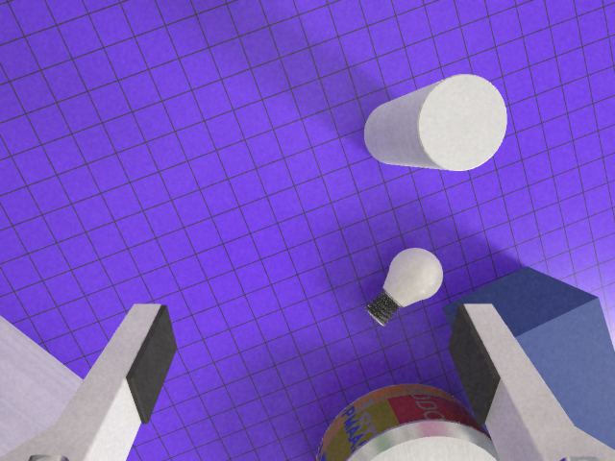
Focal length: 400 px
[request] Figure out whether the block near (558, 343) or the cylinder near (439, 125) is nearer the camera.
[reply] the cylinder
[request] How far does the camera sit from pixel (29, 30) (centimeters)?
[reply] 14.7 cm
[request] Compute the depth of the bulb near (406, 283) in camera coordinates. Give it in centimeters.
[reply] 16.1 cm
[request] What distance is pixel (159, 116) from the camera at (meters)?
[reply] 0.158 m
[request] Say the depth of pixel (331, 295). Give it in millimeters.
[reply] 180 mm
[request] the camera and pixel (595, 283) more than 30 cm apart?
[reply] no
